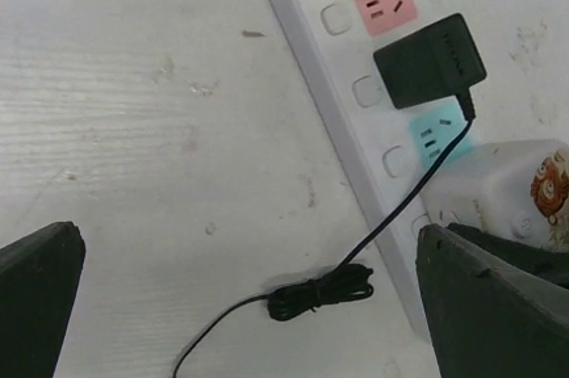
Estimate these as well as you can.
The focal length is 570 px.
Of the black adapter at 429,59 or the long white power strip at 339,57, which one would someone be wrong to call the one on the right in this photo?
the long white power strip
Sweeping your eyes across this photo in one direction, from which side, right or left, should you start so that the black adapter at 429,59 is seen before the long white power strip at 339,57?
right
